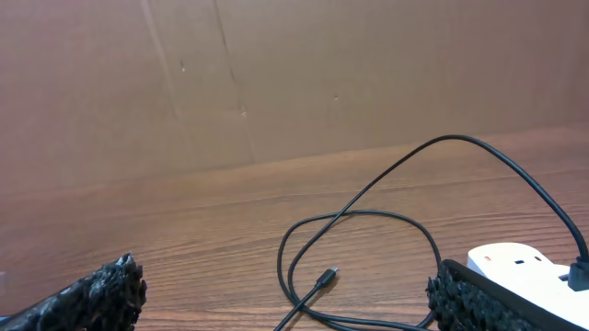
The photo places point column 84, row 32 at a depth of 0.589 m.
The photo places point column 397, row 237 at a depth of 0.369 m.
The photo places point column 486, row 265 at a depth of 0.278 m.
